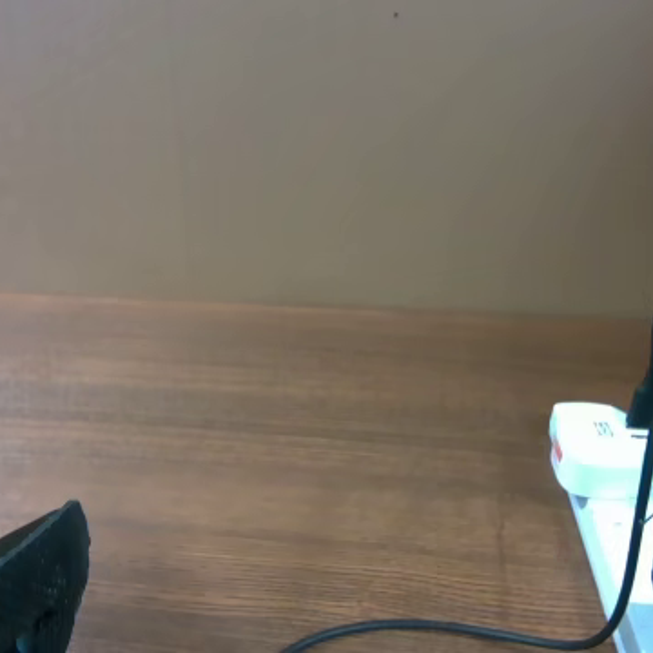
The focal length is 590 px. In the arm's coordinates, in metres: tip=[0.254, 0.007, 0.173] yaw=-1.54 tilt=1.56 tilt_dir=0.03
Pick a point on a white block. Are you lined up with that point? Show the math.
White block: pixel (608, 445)
Where the gripper would land if lowered vertically: below the picture
Offset right in the picture ≈ 0.136 m
Offset up in the picture ≈ 0.205 m
Picture right, in the arm's axes = (cos(yaw), sin(yaw)) = (cos(-1.54), sin(-1.54)) = (0.031, -1.000)
Picture up, in the arm's axes = (-sin(yaw), cos(yaw)) = (1.000, 0.031)
Move = offset right * picture right + offset up * picture up = 0.136 * (0.031, -1.000) + 0.205 * (1.000, 0.031) = (0.209, -0.130) m
Goal = tip + move = (0.254, 0.007) + (0.209, -0.130) = (0.463, -0.123) m
Distance to move = sqrt(0.209^2 + (-0.130)^2) = 0.246 m
Lined up (within 0.02 m)? 0.246 >= 0.02, so no
